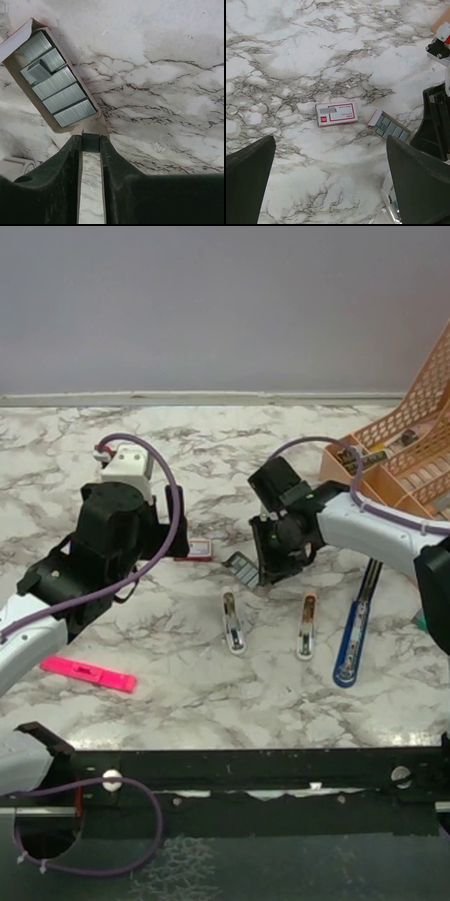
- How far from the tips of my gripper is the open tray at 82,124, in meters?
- Distance from the fingertips to the open tray at 82,124: 0.015 m.
